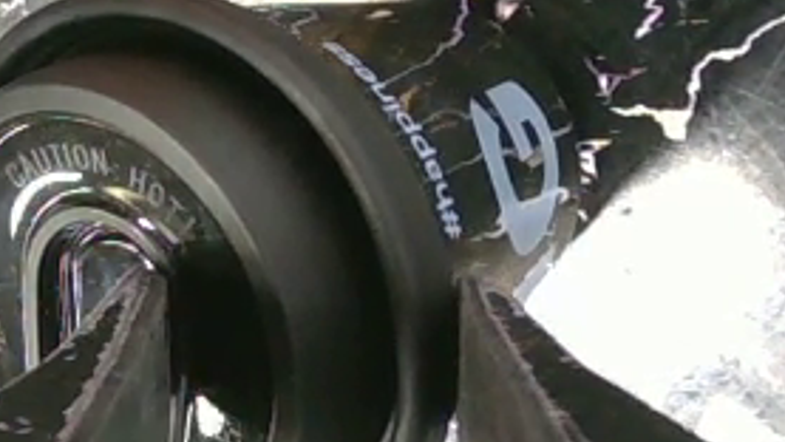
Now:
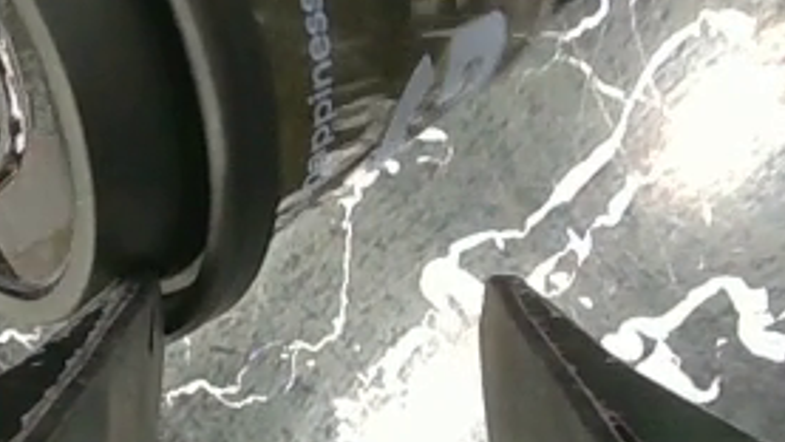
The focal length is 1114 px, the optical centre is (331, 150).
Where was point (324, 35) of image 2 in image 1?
moved
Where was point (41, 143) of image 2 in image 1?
moved
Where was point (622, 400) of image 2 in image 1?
on the gripper
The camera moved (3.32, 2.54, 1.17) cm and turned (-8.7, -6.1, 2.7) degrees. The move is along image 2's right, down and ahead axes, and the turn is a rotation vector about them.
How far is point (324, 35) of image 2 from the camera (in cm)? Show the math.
In image 1: it moved, so can't triangulate
Estimated depth: about 15.0 cm
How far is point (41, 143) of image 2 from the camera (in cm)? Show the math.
In image 1: it moved, so can't triangulate
Estimated depth: about 14.7 cm
